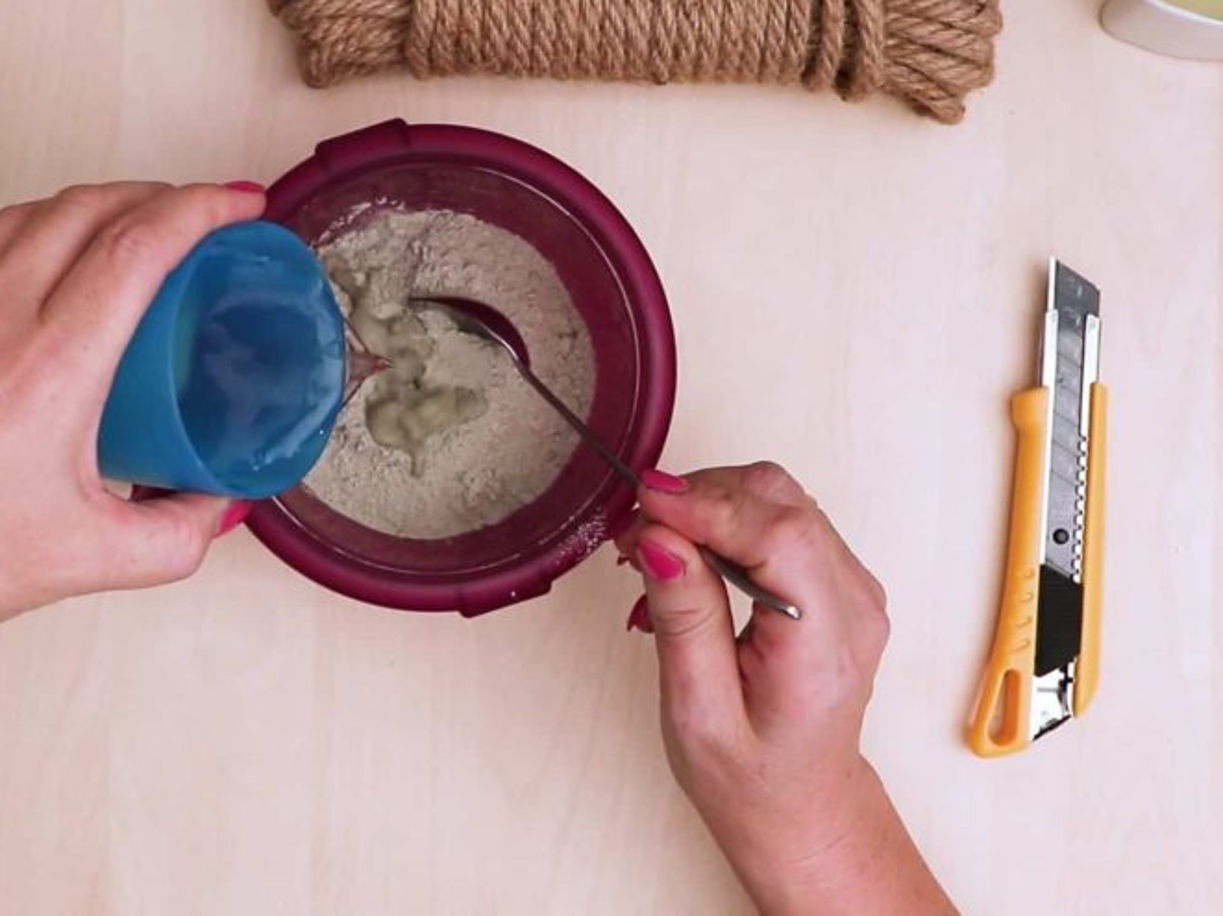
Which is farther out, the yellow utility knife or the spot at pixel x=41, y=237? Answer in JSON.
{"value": "yellow utility knife"}
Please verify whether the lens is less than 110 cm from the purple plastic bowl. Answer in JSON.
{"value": true}
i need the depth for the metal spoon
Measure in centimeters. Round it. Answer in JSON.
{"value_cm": 58}
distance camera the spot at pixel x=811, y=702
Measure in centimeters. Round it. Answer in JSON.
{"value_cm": 53}
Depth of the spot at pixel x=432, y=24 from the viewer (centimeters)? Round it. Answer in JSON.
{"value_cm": 58}
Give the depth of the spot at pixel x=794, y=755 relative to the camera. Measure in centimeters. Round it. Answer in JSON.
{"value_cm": 55}
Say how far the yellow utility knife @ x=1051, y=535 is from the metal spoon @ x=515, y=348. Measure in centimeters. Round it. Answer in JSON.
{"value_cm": 19}
